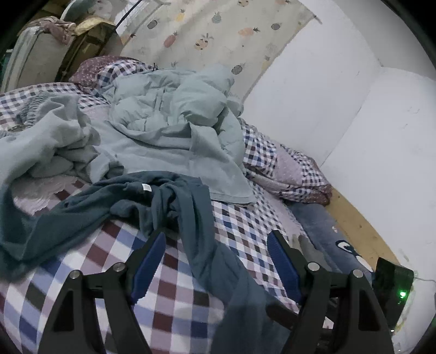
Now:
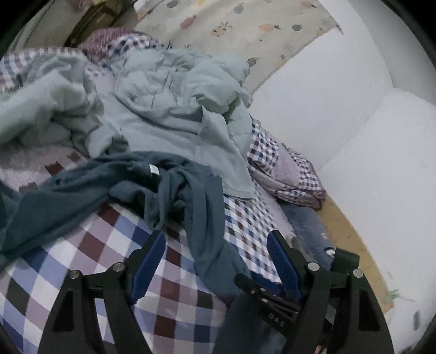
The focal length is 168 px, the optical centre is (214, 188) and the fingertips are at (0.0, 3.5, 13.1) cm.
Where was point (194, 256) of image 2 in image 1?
[189, 259]
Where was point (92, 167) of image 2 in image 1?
[94, 191]
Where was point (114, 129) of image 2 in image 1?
[110, 156]
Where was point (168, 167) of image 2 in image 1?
[160, 183]
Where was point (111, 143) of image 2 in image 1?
[108, 169]
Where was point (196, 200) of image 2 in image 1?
[184, 209]
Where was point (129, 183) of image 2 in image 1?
[126, 201]
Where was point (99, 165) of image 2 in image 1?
[99, 188]
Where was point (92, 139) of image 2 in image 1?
[92, 167]
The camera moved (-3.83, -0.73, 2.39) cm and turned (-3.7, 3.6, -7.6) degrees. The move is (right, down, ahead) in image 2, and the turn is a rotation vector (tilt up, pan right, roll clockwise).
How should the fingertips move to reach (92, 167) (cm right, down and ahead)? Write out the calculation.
Same point in image 1: (94, 191)
Lens distortion: too large to triangulate
Estimated depth: about 16.3 cm
Right of the camera: about -14.8 cm
Down from the camera: about -2.6 cm
From the fingertips = (right, down, depth) - fingertips = (-14.8, -2.6, 16.3) - (0.0, 3.5, 13.1) = (-14.8, -6.1, 3.2) cm
Between the fingers? no
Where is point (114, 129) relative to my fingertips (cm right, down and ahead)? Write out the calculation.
Same point in image 1: (110, 156)
Lens distortion: too large to triangulate
Estimated depth: about 22.3 cm
Right of the camera: about -16.0 cm
Down from the camera: about -9.6 cm
From the fingertips = (right, down, depth) - fingertips = (-16.0, -9.6, 22.3) - (0.0, 3.5, 13.1) = (-16.0, -13.1, 9.2) cm
Between the fingers? no
